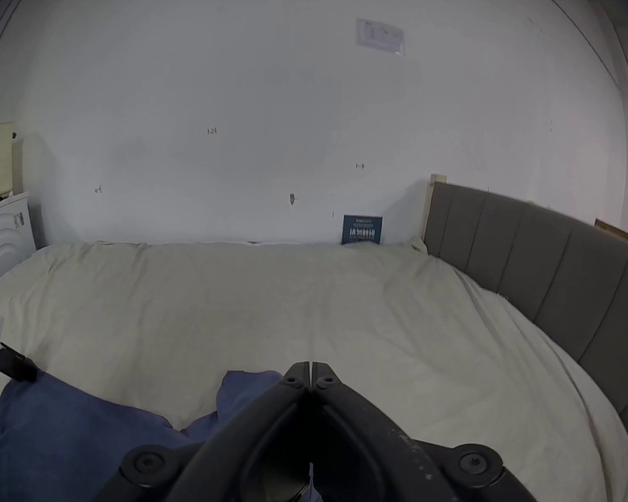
What depth would a depth sensor at the camera report for the point at (354, 361)? Roughly 35.5 cm.
What depth would a depth sensor at the camera report for the point at (222, 226)? Roughly 94.9 cm.
What depth would a depth sensor at the camera report for the point at (355, 174)? Roughly 93.5 cm.
